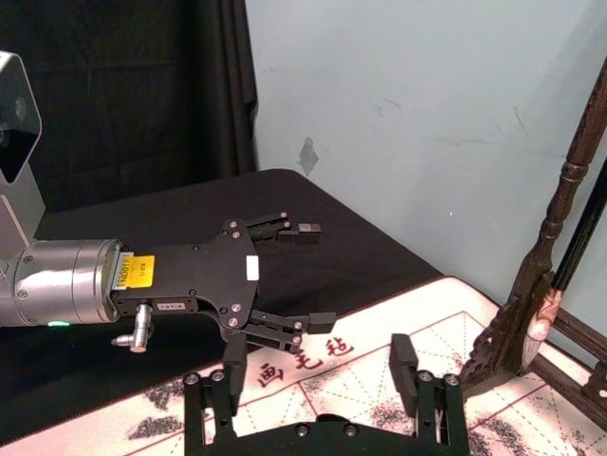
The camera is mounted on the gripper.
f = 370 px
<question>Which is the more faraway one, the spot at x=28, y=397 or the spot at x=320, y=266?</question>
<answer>the spot at x=320, y=266</answer>
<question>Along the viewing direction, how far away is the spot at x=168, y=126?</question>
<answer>approx. 35.1 in</answer>
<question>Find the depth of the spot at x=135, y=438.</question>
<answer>approx. 11.1 in</answer>
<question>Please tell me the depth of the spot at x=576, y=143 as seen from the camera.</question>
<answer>approx. 8.4 in</answer>
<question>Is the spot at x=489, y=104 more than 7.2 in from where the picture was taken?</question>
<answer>yep</answer>
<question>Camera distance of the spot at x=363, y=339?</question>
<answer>approx. 14.4 in</answer>
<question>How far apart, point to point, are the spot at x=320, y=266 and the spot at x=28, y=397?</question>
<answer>approx. 12.3 in</answer>
